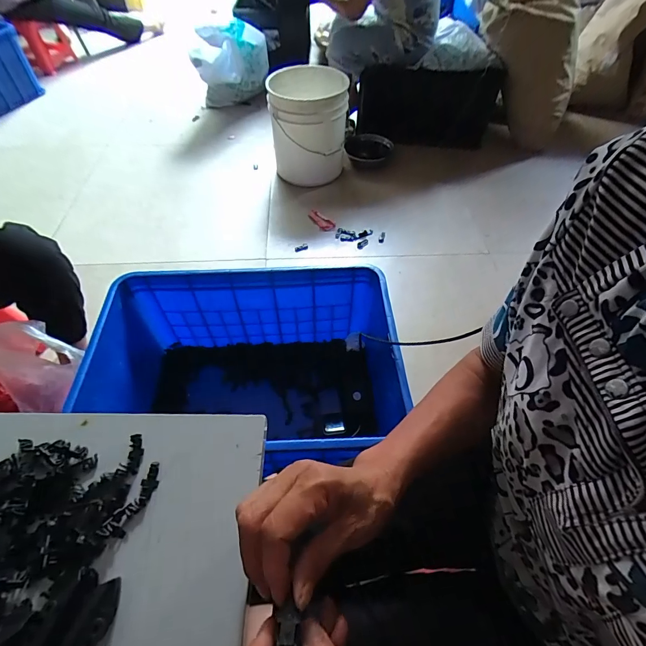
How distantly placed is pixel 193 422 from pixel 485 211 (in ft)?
4.675

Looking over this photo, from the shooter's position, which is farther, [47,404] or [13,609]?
[47,404]

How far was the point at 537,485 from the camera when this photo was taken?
265 millimetres

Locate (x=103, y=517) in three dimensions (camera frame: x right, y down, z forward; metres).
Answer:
(-0.182, 0.161, 0.300)

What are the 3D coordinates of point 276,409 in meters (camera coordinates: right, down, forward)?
(-0.122, 0.230, 0.961)

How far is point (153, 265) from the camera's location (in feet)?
4.215

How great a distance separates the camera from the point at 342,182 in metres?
1.552

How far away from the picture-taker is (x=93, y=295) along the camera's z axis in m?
1.267

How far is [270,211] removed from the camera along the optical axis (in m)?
1.456

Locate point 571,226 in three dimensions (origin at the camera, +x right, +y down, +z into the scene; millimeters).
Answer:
(168, -65, 245)

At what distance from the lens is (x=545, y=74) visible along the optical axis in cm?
137.4

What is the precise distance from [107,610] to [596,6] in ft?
8.785

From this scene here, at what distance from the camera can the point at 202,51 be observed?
1874mm

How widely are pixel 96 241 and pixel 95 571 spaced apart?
142.5cm

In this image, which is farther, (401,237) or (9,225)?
(401,237)

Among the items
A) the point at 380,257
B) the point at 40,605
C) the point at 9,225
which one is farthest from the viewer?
the point at 380,257

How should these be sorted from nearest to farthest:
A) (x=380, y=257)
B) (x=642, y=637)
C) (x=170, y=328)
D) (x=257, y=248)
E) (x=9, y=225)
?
(x=642, y=637) → (x=9, y=225) → (x=170, y=328) → (x=380, y=257) → (x=257, y=248)

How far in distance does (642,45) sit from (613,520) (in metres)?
2.389

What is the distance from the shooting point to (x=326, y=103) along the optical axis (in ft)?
4.137

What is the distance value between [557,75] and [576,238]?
1.620 m

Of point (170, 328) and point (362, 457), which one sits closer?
point (362, 457)

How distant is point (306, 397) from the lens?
978mm

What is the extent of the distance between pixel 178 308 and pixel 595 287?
858 mm
